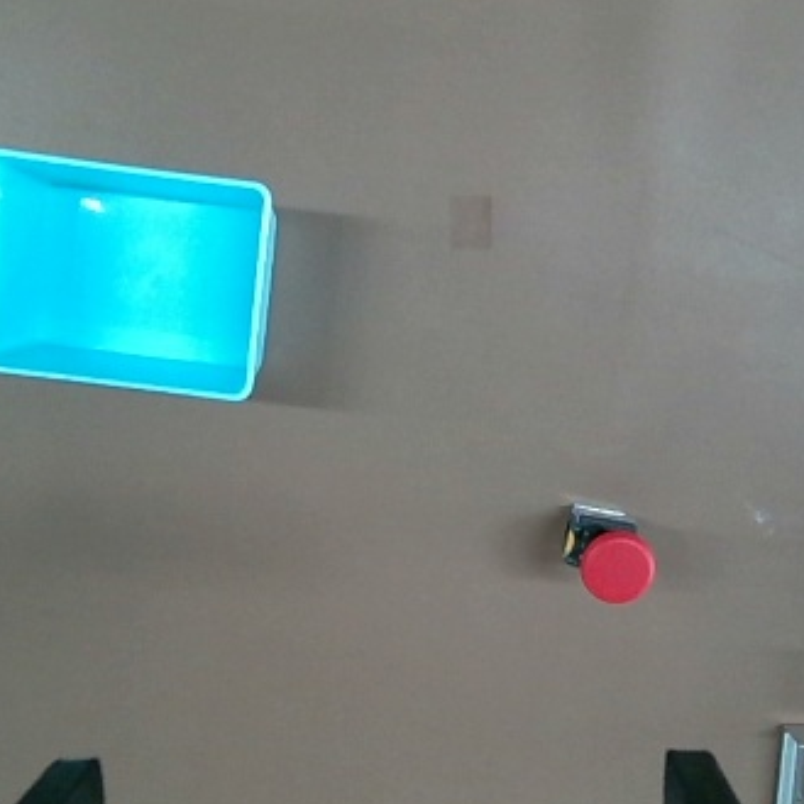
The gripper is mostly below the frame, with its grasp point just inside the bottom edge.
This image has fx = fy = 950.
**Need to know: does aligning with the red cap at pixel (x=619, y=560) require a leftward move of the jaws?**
No.

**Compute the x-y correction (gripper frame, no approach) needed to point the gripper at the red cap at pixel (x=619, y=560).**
Right by 9.7cm, then down by 4.0cm.

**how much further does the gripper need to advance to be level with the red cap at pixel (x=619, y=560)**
32.5cm.

